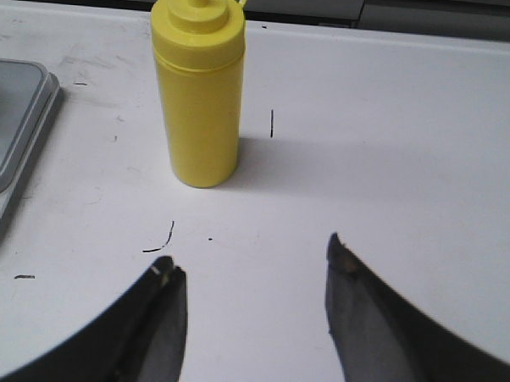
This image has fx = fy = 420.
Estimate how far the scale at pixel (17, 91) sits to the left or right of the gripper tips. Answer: I'd say 21.4 cm to the left.
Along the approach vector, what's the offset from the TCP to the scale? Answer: 28.6 cm more.
